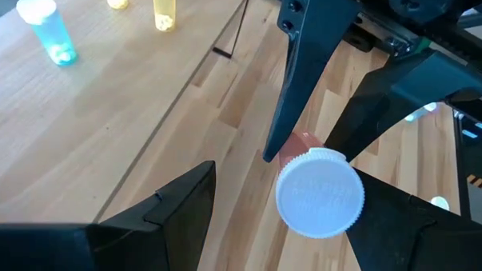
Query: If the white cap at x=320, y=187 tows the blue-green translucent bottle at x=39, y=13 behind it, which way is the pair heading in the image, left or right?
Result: right
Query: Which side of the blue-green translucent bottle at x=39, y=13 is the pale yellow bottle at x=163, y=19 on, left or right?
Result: right
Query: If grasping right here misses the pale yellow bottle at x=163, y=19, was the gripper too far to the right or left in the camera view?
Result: right
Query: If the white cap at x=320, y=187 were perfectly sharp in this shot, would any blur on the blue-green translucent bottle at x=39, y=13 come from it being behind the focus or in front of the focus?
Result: behind the focus
